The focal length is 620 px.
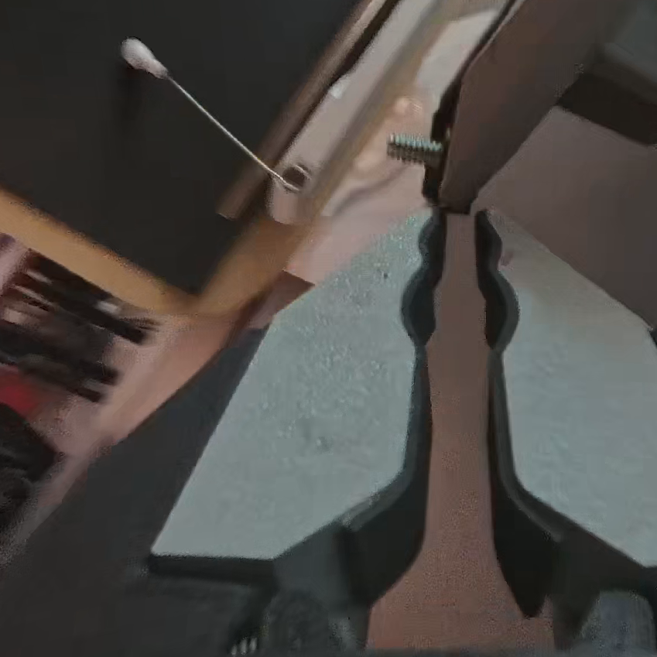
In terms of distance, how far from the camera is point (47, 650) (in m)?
0.07

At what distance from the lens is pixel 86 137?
0.28m

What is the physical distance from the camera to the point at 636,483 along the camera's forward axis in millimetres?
68

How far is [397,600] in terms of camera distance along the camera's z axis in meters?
0.24

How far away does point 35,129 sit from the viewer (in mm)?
285

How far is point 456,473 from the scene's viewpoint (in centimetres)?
24.1

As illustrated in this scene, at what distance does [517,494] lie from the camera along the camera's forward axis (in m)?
0.07
